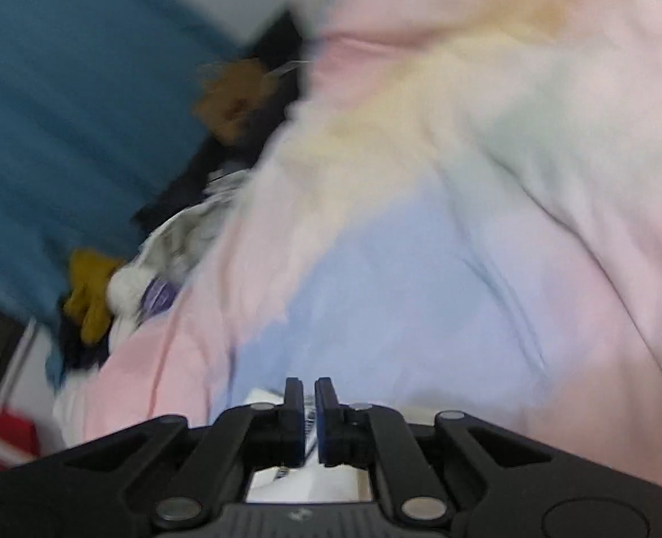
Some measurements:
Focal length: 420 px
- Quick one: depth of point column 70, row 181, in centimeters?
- 131.3 cm.
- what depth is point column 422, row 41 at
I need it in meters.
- 0.472 m.
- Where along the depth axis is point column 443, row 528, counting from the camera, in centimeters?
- 5.2 cm.
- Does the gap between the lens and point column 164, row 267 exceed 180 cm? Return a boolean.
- False
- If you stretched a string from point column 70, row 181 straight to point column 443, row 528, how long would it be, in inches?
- 64.4 in.
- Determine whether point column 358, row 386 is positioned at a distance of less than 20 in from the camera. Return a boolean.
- True
